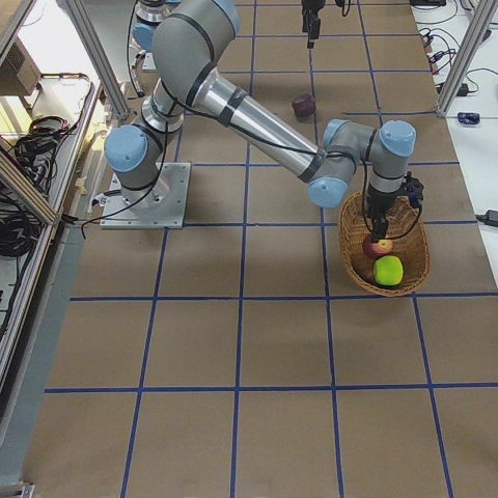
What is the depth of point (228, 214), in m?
1.20
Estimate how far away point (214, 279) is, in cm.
109.2
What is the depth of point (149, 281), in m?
1.09
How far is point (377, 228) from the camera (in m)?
0.96
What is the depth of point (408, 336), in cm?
100.7
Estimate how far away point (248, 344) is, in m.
1.00
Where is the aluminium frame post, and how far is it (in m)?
(481, 22), 1.101 m
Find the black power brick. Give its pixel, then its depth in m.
(492, 217), 1.264 m
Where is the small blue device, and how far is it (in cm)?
(463, 117), 149.5 cm
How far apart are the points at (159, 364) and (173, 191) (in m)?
0.54
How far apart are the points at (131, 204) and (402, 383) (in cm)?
91.6
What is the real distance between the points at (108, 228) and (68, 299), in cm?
23.7
